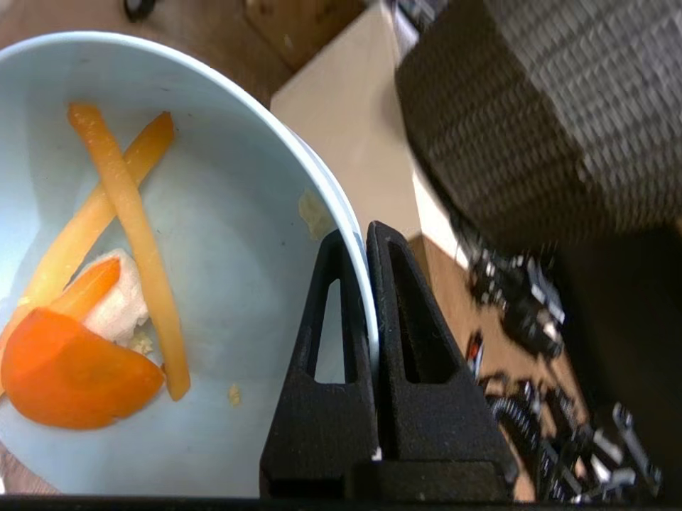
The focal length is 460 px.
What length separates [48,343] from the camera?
4.73 inches

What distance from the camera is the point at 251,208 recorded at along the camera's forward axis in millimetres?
137

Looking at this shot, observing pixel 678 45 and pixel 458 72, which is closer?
pixel 678 45

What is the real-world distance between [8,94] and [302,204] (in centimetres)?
7.2

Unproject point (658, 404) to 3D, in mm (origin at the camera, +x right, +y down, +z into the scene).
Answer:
(441, 207, 643)

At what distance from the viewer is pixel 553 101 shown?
1.452 ft

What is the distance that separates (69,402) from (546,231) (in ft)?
1.673

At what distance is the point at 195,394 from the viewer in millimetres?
149

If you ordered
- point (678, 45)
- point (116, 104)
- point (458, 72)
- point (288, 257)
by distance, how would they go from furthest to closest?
1. point (458, 72)
2. point (678, 45)
3. point (288, 257)
4. point (116, 104)

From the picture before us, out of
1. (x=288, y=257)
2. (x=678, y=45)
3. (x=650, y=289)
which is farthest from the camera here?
(x=650, y=289)

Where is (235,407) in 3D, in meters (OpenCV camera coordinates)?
(-0.035, 0.049, 0.147)

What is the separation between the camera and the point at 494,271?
0.514 metres

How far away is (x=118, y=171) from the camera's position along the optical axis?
0.126m

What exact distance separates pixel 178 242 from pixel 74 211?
1.26 inches

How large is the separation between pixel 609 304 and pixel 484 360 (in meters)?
0.433

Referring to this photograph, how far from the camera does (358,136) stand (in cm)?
69.4

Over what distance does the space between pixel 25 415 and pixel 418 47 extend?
0.571 m

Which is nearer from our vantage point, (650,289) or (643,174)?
(643,174)

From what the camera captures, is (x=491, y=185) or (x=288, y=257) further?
(x=491, y=185)

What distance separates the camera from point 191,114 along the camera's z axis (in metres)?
0.121

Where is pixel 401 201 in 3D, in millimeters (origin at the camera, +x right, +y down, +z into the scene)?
(69, -62, 531)

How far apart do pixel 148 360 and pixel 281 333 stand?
43mm

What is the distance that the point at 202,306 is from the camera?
0.151 m
